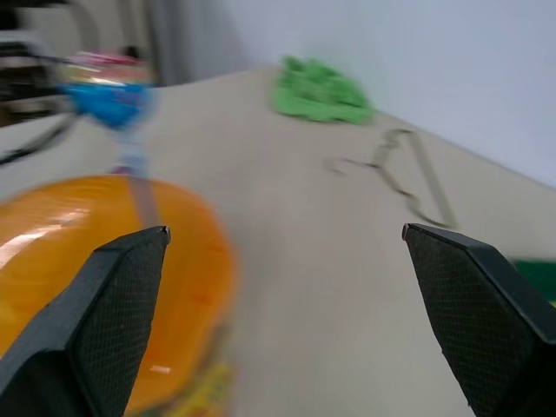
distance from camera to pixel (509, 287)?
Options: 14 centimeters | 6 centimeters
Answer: 6 centimeters
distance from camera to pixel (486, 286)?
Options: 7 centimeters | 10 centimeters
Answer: 7 centimeters
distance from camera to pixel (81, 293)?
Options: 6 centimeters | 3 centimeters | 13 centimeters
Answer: 6 centimeters
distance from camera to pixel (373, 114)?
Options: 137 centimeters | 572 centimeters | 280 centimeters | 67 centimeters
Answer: 67 centimeters
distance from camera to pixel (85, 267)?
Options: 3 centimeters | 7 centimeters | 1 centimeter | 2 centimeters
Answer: 7 centimeters
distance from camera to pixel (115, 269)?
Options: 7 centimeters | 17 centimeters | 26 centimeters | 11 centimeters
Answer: 7 centimeters
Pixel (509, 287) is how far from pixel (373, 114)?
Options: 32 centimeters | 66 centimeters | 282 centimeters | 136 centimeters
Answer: 66 centimeters
